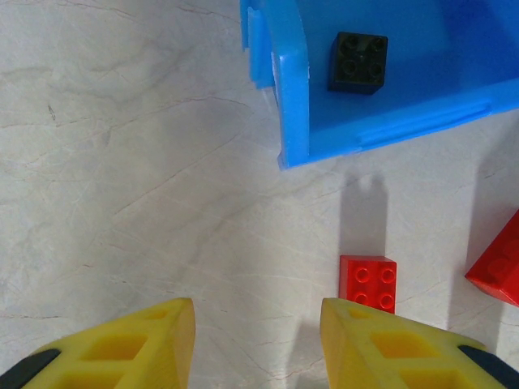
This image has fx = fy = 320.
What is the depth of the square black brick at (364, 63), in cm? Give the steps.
Actual size ≈ 3.4 cm
Endpoints: (330, 60), (384, 66)
Size in pixels = √((384 − 330)² + (66 − 60)²) = 54 px
Distance from the camera = focal length × actual size / size in pixels = 320 × 3.4 / 54 = 20.1 cm
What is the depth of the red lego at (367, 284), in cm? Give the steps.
Actual size ≈ 3.4 cm
Endpoints: (339, 283), (395, 285)
Size in pixels = √((395 − 339)² + (285 − 283)²) = 56 px
Distance from the camera = focal length × actual size / size in pixels = 320 × 3.4 / 56 = 19.4 cm
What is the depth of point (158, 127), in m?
0.218
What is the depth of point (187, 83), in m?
0.218
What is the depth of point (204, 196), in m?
0.218
